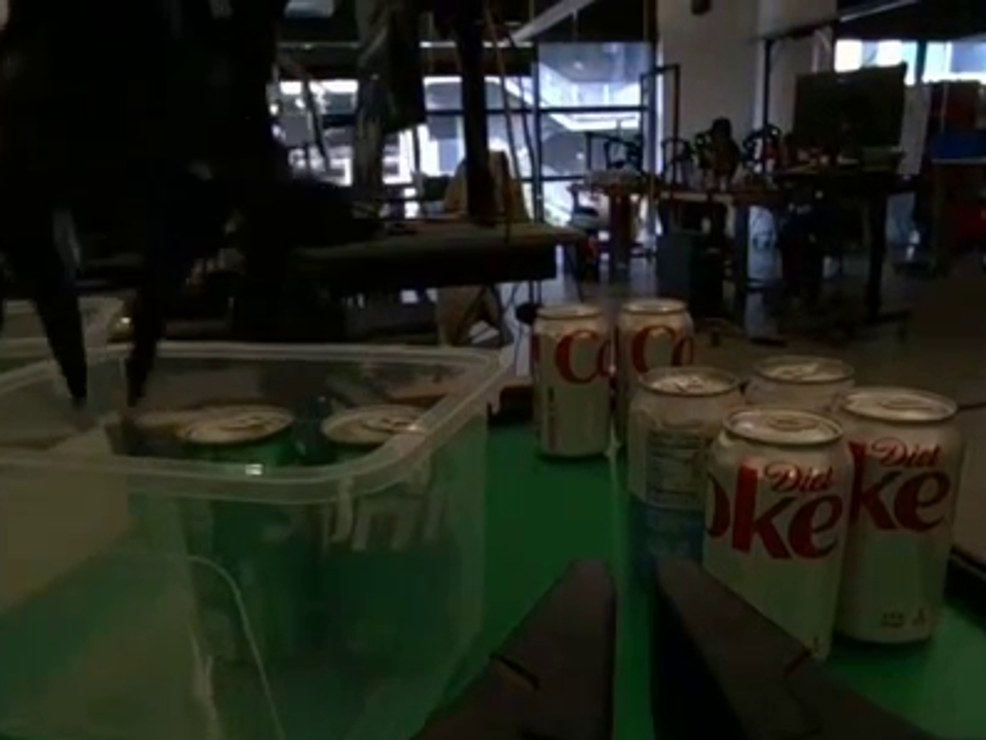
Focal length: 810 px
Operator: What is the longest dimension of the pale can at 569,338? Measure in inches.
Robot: 4.8
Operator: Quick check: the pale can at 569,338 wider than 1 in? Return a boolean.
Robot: true
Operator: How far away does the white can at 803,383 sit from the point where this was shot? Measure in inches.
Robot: 17.1
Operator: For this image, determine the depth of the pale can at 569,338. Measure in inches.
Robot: 25.3
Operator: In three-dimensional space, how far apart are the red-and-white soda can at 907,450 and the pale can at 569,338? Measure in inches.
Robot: 12.6
